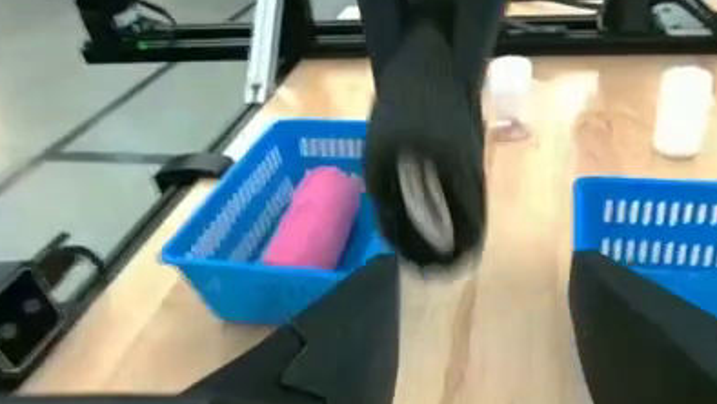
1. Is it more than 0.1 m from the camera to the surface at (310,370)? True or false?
false
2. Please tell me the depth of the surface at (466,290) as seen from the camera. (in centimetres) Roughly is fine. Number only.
34
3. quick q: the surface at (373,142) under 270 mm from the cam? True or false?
true
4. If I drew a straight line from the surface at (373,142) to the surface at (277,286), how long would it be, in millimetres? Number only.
186
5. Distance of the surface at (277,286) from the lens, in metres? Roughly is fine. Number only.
0.31
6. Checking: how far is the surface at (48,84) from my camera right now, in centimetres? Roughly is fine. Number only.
306
